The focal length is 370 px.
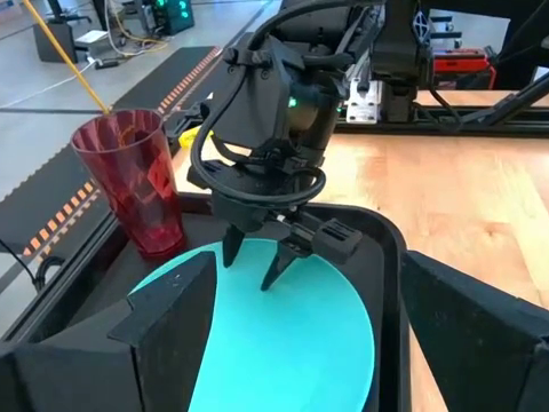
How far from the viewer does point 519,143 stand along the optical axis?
1.815 feet

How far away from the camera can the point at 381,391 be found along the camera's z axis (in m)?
0.296

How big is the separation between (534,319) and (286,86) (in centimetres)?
21.4

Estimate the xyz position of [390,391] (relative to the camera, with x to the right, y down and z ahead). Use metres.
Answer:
(0.092, 0.147, 0.290)

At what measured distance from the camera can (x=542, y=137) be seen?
556mm

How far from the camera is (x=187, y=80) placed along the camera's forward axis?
3.161 metres

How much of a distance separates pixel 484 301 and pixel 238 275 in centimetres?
34.4

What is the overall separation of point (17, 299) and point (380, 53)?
1623 millimetres

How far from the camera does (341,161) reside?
55.8 cm

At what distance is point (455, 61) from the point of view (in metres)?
2.044

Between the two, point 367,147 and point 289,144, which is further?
point 367,147

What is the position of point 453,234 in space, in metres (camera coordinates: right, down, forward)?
(0.207, 0.032, 0.425)

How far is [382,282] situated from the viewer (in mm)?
377

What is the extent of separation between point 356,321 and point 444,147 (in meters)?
0.353

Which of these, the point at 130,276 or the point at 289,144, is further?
the point at 130,276

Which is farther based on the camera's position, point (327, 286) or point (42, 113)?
point (42, 113)

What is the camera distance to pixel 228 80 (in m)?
0.264

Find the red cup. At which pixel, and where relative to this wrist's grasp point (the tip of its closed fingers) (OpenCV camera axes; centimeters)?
[133,177], offset (-15.0, -4.8, 25.8)
